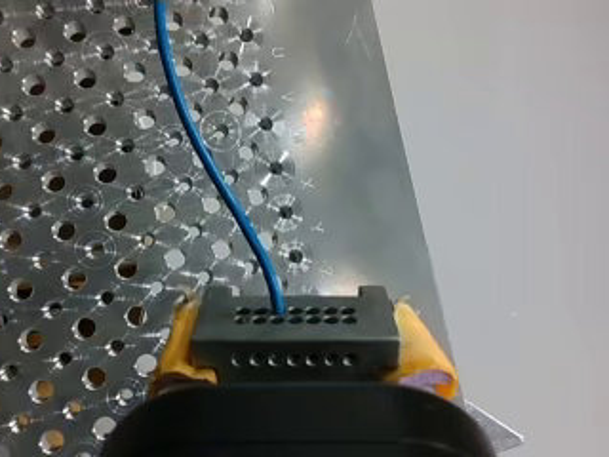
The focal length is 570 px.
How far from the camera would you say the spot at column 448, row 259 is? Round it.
Approximately 28 cm.
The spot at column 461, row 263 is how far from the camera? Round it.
Maybe 28 cm.
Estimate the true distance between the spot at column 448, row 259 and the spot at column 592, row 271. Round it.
It's about 8 cm.
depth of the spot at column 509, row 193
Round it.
Depth: 29 cm.
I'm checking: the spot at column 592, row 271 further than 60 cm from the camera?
No.
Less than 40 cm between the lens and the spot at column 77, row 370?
Yes.
